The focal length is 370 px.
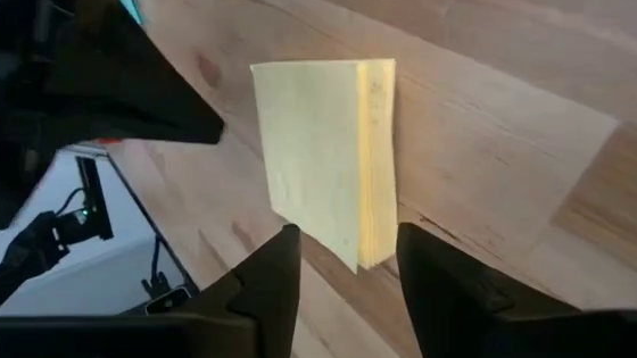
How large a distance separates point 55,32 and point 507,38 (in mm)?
163

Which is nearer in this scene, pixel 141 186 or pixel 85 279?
pixel 141 186

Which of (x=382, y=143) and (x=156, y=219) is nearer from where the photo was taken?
(x=382, y=143)

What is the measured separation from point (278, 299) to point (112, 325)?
0.123 feet

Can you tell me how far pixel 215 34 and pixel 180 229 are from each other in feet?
0.752

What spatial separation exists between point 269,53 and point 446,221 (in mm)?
113

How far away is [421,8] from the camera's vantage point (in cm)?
11.2

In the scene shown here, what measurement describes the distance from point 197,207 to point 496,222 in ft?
0.853

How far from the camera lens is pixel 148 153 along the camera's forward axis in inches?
15.31

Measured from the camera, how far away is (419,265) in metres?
0.088

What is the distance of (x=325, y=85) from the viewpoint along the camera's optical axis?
13.3cm

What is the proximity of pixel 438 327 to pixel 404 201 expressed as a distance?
6.4 centimetres

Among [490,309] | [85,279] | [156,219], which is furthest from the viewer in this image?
[85,279]

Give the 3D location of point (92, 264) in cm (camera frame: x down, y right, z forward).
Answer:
(43.3, -114.6, 186.1)

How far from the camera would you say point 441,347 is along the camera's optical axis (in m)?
0.078

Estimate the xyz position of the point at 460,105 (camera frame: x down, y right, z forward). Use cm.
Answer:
(-2.2, 4.3, 11.1)

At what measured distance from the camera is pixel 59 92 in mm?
156

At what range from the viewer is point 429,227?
13.4cm

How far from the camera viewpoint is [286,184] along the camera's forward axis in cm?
17.7

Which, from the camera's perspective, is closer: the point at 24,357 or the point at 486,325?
the point at 24,357

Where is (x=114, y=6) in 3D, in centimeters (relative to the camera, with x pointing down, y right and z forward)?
(-7.1, -8.4, 14.9)

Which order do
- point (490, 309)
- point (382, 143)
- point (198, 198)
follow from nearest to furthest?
point (490, 309) → point (382, 143) → point (198, 198)

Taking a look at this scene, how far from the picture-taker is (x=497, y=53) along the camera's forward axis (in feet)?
0.325
